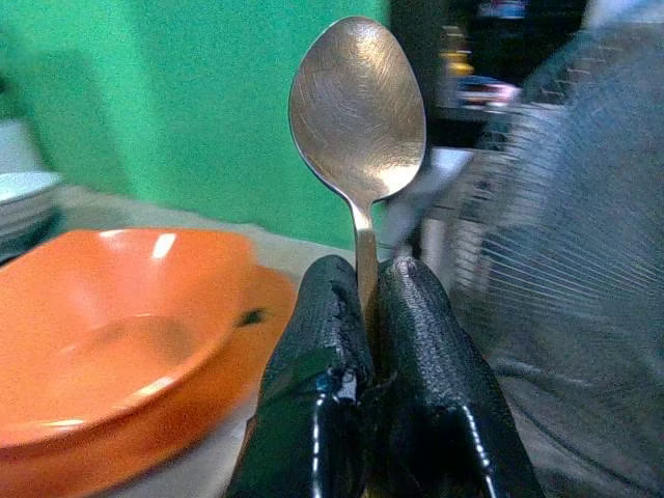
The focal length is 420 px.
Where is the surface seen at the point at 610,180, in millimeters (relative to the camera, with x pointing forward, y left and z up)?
(311, -208, 48)

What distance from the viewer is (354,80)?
12.7 centimetres

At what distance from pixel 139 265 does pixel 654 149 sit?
381 mm

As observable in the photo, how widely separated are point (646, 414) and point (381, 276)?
393 mm

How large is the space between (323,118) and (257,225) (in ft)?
1.051

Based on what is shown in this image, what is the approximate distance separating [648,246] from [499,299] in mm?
124

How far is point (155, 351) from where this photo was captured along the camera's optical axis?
0.278 m

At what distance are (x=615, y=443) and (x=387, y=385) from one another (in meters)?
0.450

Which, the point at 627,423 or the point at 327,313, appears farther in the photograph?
the point at 627,423

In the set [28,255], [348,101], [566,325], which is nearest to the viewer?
[348,101]

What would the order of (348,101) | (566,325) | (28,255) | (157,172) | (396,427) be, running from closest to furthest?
(396,427) → (348,101) → (28,255) → (566,325) → (157,172)

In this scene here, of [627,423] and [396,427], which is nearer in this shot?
[396,427]

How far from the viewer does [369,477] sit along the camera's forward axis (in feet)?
0.212

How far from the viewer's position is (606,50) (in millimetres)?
289

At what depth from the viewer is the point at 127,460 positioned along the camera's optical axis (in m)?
0.186

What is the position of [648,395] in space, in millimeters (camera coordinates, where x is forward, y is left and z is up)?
(347, -263, -126)

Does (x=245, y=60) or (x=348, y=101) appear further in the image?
(x=245, y=60)

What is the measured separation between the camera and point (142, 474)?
202mm

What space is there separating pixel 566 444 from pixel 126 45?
0.613 m

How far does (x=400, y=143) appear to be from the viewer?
0.424 feet

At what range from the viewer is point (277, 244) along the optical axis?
409 millimetres

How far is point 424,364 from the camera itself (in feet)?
0.202

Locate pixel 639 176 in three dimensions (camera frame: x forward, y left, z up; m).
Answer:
(0.302, -0.223, 0.049)
